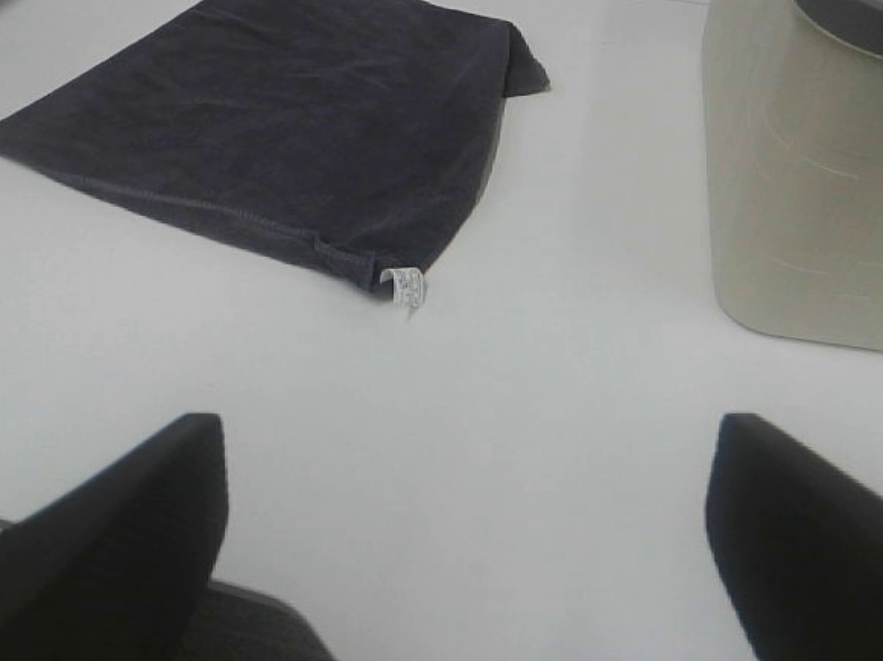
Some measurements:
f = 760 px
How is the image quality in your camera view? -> The scene is evenly lit but the picture is a little soft and grainy, with the nearest dark shapes at the bottom blurred.
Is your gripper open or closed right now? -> Open, with nothing between the fingers.
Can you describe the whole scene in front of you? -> A dark grey cloth with a small white tag at its near corner lies on a white surface at the upper left. A beige or tan object with a dark part at its top is partly visible at the upper right. Two dark gripper fingers reach in from the lower left and right, and another dark rounded shape is partly visible at the bottom left.
Sideways, where's the tag at (408, 287) compared to the fingertips, in cm? Answer in JSON. Count right as positive. -> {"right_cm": -2.9}
